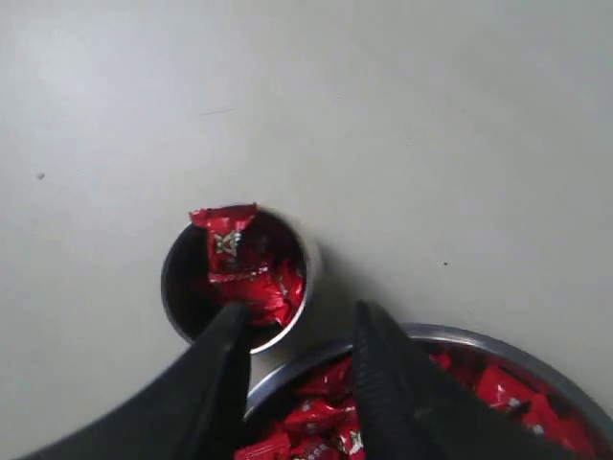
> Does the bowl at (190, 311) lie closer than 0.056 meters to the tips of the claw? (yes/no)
no
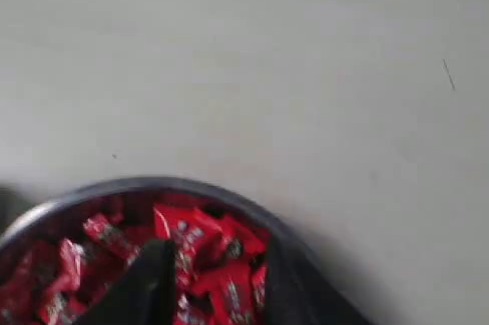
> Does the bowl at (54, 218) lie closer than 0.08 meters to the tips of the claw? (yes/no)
no
